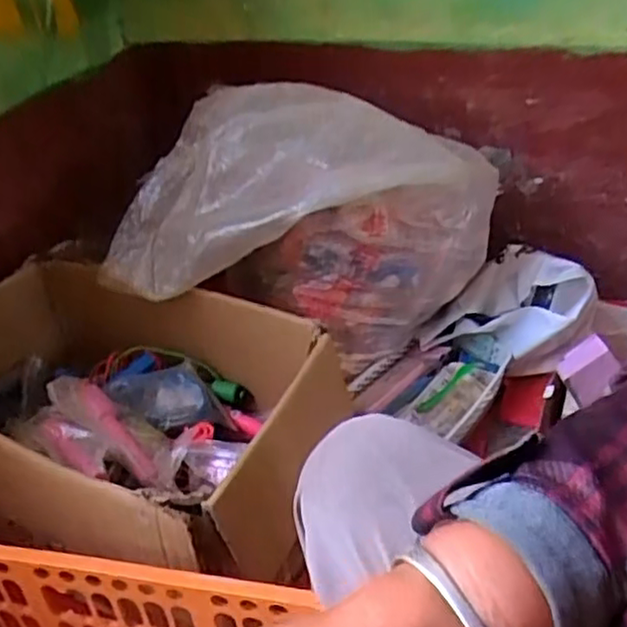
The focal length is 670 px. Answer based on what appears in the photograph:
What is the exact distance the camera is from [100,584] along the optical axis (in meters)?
0.640

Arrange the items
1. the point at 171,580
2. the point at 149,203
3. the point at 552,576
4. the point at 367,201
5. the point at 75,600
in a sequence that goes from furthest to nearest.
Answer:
the point at 149,203 → the point at 367,201 → the point at 75,600 → the point at 171,580 → the point at 552,576

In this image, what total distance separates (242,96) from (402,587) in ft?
2.954

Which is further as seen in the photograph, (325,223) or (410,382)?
(410,382)

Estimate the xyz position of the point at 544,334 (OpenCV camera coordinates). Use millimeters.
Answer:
(361, 33, 1046)

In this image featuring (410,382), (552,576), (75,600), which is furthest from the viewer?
(410,382)

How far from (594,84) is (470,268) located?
36.3 cm

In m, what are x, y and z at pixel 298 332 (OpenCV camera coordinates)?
(-0.021, 0.026, 0.928)

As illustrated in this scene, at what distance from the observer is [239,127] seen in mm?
1004

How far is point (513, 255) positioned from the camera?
1.185 m

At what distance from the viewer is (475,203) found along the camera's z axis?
0.962m

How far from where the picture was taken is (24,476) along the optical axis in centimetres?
77.1

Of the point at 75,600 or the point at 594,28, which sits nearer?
the point at 75,600

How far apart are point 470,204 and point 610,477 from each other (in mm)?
735

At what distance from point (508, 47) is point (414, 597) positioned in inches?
41.02

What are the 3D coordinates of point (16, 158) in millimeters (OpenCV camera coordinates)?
(-529, -277, 1194)

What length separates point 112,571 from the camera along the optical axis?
628mm

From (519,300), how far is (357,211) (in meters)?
0.347

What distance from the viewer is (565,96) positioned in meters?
1.097

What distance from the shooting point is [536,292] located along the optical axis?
1.069m

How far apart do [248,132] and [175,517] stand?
599 mm

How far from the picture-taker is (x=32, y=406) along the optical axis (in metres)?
1.032

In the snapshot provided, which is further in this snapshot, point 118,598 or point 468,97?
point 468,97
